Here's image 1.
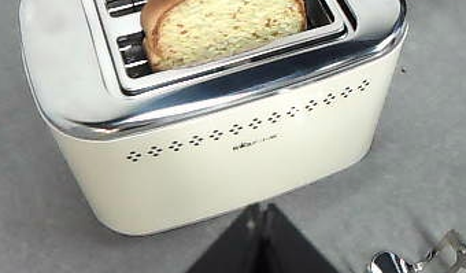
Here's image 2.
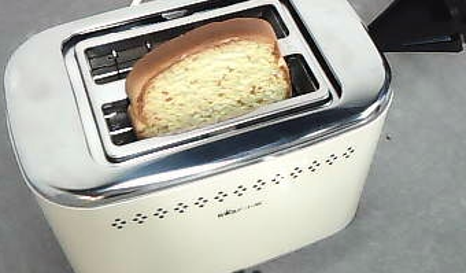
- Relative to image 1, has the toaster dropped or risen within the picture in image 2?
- dropped
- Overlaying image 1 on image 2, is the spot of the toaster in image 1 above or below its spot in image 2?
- above
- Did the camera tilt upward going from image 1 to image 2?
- yes
